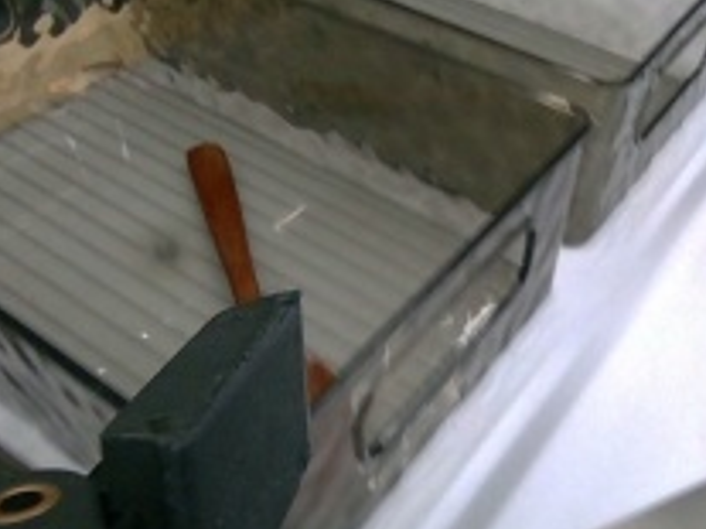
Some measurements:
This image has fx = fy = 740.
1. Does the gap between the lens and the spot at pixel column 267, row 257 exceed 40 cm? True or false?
False.
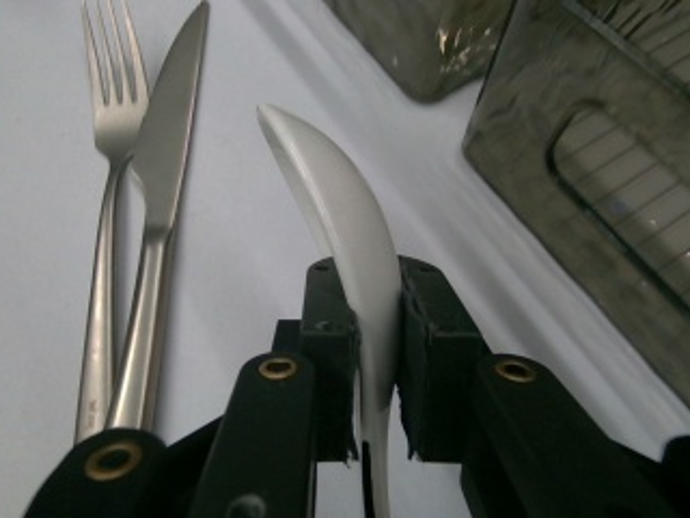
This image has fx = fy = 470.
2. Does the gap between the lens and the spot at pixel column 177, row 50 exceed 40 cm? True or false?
False.
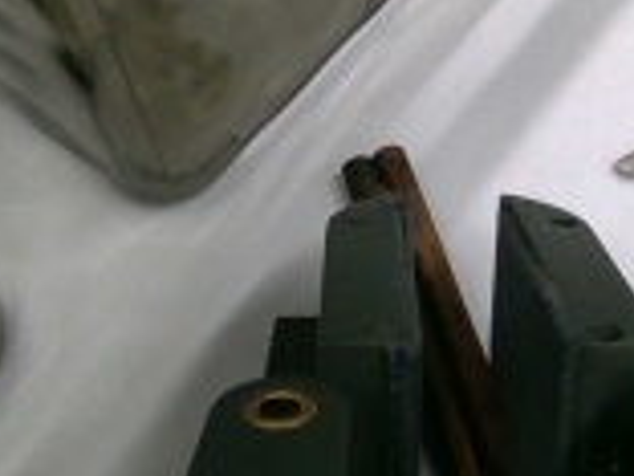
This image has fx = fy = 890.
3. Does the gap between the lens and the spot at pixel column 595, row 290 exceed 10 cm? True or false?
False.
